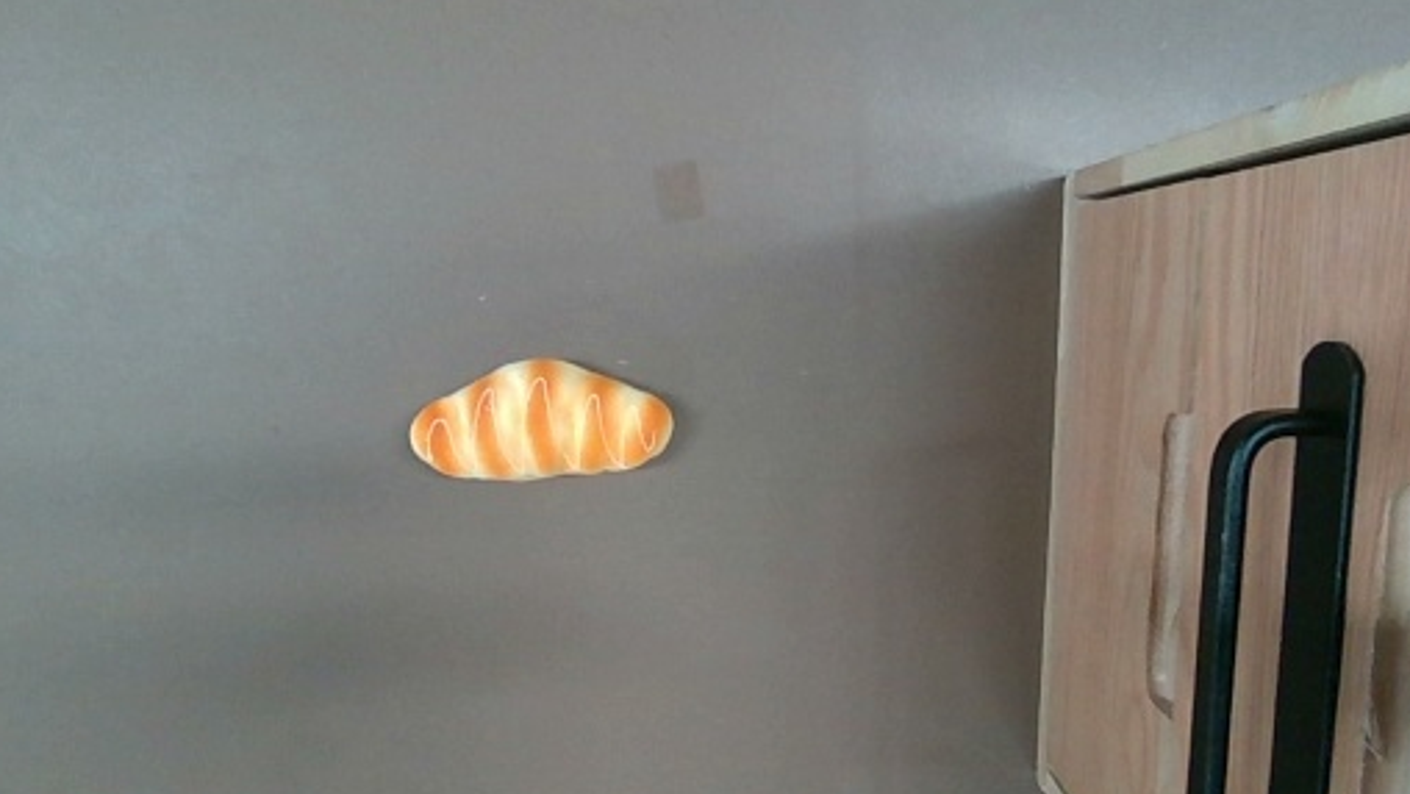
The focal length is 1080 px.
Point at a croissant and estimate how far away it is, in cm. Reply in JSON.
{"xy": [545, 423], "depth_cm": 55.3}
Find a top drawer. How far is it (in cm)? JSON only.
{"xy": [1144, 451], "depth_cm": 46.1}
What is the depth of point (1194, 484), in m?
0.412
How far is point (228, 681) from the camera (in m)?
0.615
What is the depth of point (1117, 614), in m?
0.492
